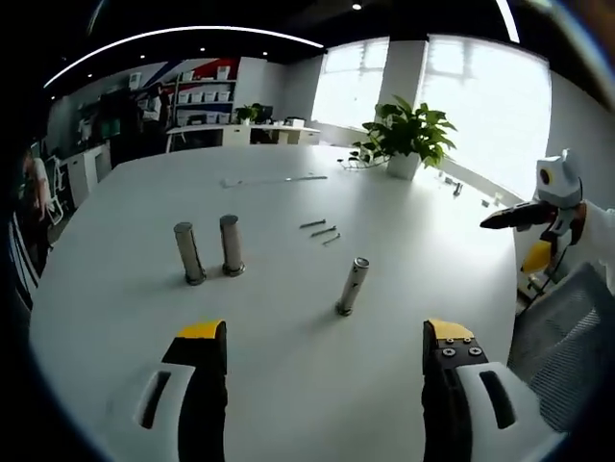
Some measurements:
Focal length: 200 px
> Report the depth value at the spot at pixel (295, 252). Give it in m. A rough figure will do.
Its depth is about 0.26 m.
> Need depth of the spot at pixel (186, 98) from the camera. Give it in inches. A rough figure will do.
That's 123 in.
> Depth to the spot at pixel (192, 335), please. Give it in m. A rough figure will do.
That's 0.08 m.
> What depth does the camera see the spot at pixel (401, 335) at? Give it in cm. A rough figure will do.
I'd estimate 18 cm.
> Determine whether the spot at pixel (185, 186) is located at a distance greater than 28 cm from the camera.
Yep
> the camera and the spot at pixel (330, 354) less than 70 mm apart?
Nope
